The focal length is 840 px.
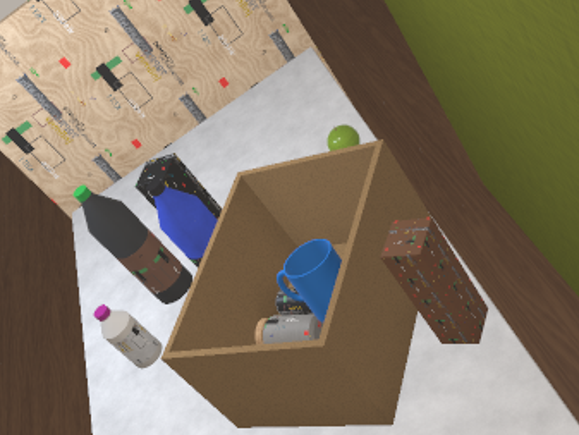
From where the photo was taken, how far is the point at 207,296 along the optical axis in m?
1.400

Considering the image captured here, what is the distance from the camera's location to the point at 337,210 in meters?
1.532

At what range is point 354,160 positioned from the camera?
55.89 inches

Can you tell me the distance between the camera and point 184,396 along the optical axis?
5.099ft

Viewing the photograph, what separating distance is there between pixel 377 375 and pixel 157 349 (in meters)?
0.577

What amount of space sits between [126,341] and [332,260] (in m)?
0.551

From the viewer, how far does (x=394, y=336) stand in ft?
4.302

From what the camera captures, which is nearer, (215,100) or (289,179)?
(289,179)

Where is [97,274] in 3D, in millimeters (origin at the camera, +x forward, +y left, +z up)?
(1999, 455, -134)

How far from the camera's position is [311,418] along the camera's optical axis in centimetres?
132.4

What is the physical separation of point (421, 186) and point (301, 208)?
4.125 feet

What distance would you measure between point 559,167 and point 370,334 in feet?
1.490

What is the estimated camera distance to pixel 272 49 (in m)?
2.162

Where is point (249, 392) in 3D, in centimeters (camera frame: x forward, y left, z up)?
(131.2, 6.2, -27.5)

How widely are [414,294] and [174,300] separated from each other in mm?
678

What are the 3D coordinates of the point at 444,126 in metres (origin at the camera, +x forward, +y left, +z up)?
(2.890, -0.527, 0.310)

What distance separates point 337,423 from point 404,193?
1.302 ft

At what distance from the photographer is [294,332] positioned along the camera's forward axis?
4.332ft

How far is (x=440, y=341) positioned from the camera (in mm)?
1315
